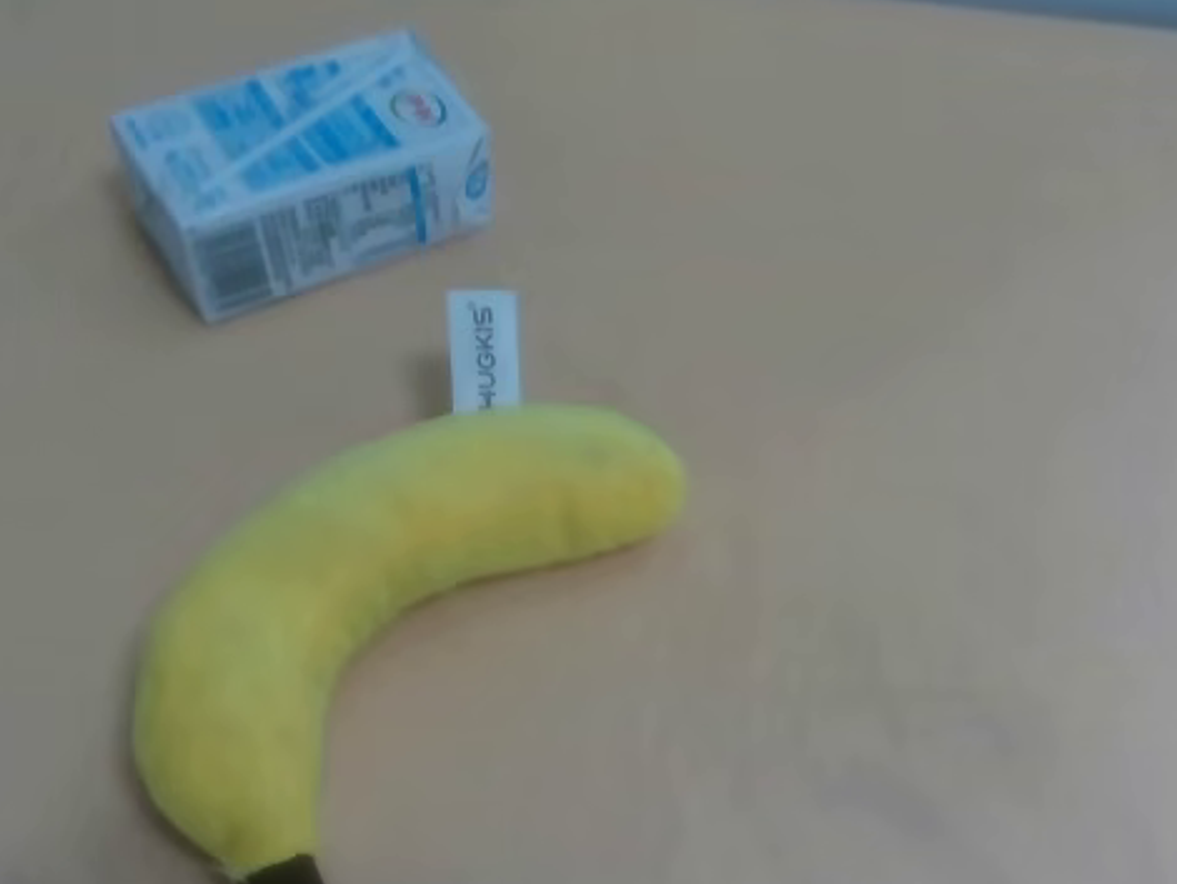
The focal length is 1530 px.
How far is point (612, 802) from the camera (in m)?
0.402
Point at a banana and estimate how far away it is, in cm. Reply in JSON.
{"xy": [354, 604], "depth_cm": 40.7}
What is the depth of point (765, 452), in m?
0.474
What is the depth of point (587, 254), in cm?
51.6
